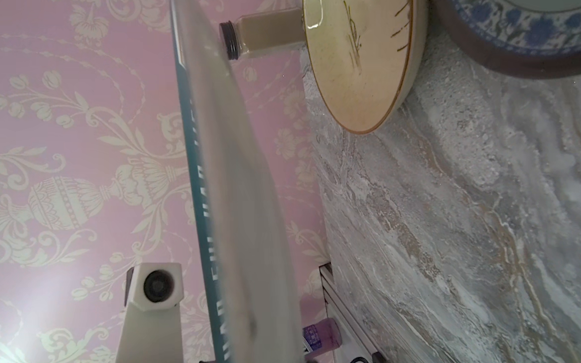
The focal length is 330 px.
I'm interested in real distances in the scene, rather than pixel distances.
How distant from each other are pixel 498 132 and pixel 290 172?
0.42 m

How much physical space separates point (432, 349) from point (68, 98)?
55.3cm

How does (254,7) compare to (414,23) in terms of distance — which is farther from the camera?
(254,7)

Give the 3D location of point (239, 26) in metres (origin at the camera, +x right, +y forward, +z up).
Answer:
(-0.061, 0.410, 0.177)

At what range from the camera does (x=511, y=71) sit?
163mm

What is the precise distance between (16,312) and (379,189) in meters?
0.59

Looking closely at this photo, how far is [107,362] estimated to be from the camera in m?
0.59

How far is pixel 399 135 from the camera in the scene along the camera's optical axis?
29.6 cm

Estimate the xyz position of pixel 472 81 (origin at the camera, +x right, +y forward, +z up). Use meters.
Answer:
(0.113, 0.210, 0.058)

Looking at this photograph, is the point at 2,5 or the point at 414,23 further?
the point at 2,5

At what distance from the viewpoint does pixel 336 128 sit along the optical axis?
0.42m

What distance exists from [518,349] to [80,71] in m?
0.58

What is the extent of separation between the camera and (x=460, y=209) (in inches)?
9.69

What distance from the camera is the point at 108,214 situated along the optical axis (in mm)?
532

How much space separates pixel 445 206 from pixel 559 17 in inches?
5.51

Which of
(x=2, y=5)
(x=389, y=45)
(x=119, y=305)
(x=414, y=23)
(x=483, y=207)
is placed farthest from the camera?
(x=119, y=305)

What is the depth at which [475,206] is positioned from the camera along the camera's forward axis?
23.1cm

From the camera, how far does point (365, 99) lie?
0.31 m

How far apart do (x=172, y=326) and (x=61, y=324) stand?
0.46 metres

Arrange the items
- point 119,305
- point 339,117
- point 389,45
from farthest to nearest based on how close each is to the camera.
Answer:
1. point 119,305
2. point 339,117
3. point 389,45

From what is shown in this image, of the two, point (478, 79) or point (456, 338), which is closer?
point (478, 79)

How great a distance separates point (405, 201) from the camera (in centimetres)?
31.2

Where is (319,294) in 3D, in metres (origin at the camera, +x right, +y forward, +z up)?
(0.060, 0.688, -0.221)
